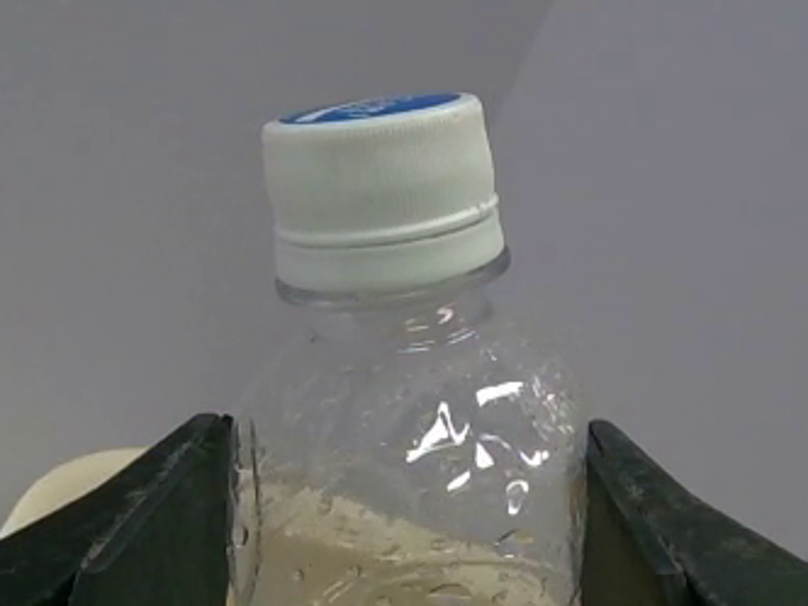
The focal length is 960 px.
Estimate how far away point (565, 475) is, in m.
0.128
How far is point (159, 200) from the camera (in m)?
0.482
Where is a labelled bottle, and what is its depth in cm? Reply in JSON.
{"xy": [410, 505], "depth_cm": 12.1}
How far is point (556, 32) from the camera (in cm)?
56.0
